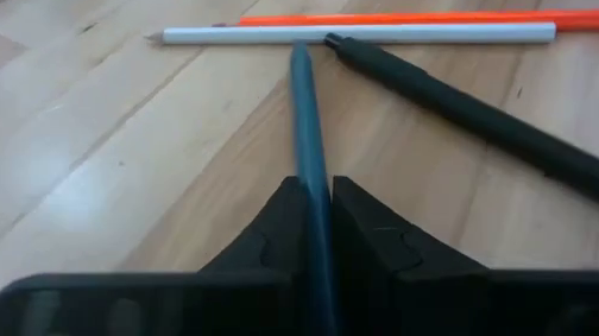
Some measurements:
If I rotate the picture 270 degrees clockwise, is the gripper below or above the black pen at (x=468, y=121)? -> below
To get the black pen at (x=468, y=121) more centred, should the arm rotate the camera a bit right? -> yes
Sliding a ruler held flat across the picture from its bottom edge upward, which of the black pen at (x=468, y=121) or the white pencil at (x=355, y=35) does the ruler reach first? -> the black pen
